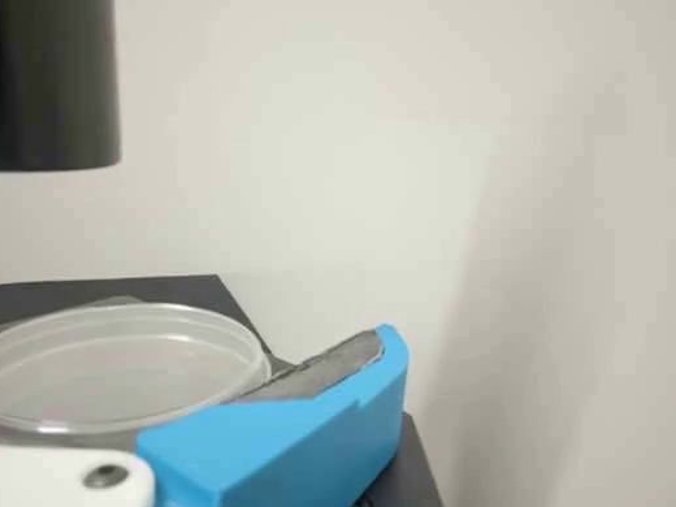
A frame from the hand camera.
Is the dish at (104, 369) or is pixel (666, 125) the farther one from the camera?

pixel (666, 125)

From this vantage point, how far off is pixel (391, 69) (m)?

0.340

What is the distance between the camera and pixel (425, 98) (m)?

0.327

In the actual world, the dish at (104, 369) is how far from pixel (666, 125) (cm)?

23.4

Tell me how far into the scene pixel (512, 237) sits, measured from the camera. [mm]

298

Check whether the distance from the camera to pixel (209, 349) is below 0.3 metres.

Yes.

